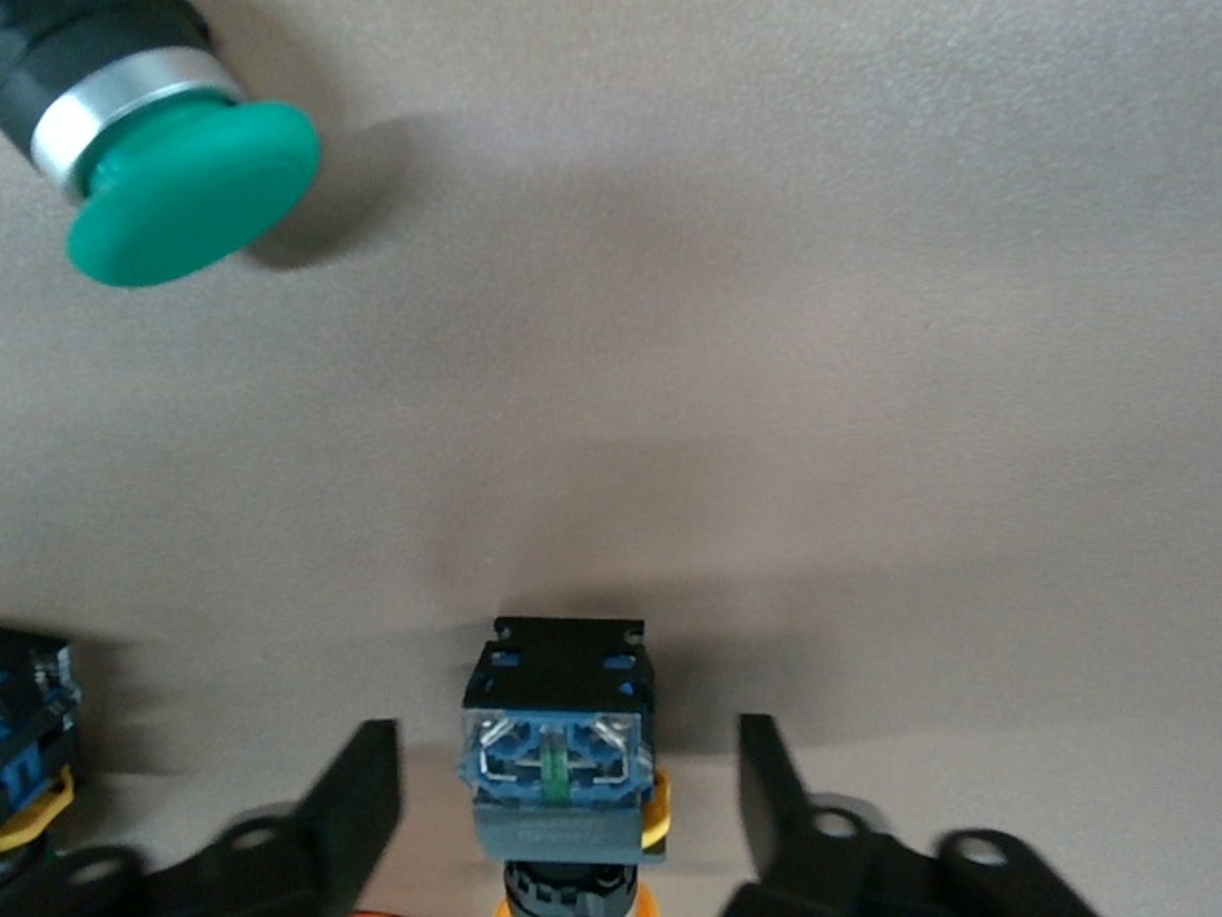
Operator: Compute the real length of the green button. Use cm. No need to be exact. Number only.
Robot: 4
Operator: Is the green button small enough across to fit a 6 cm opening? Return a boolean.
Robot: true
